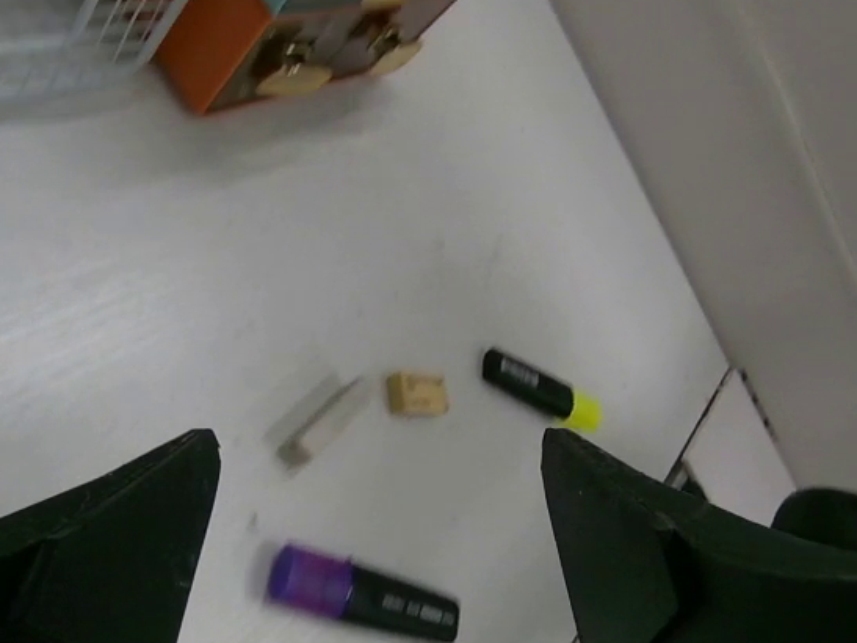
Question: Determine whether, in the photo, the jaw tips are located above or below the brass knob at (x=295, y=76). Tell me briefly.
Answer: The jaw tips appear below the brass knob at (x=295, y=76) in the photo.

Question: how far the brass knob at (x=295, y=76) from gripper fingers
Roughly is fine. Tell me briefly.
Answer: 221 millimetres from the fingertips.

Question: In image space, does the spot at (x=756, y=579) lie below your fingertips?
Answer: Yes.

